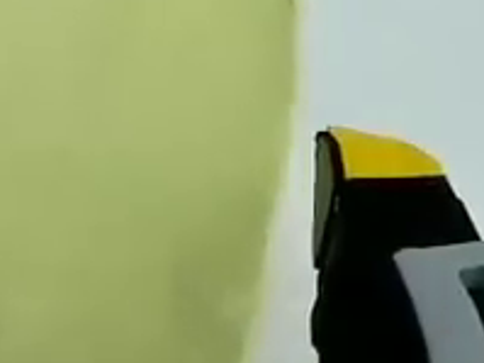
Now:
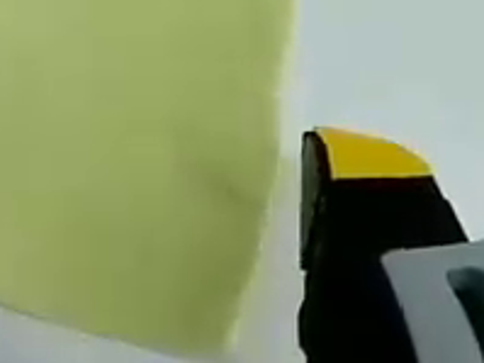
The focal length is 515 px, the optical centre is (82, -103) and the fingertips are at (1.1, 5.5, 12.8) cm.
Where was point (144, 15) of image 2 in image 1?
[142, 163]
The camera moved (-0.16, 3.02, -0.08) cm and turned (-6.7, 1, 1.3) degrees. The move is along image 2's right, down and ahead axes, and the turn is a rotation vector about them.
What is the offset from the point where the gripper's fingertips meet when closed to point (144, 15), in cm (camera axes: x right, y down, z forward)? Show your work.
In image 1: (142, 163)
Lens distortion: too large to triangulate
Depth by eye ≈ 15.6 cm
Right of the camera = (x − centre x) × depth ÷ focal length = (144 − 82) × 15.6 ÷ 515 = 1.9 cm
Down from the camera = (y − centre y) × depth ÷ focal length = (15 − (-103)) × 15.6 ÷ 515 = 3.6 cm
From the fingertips = (right, down, depth) − fingertips = (1.9, 3.6, 15.6) − (1.1, 5.5, 12.8) = (0.8, -1.9, 2.8) cm
Between the fingers? no
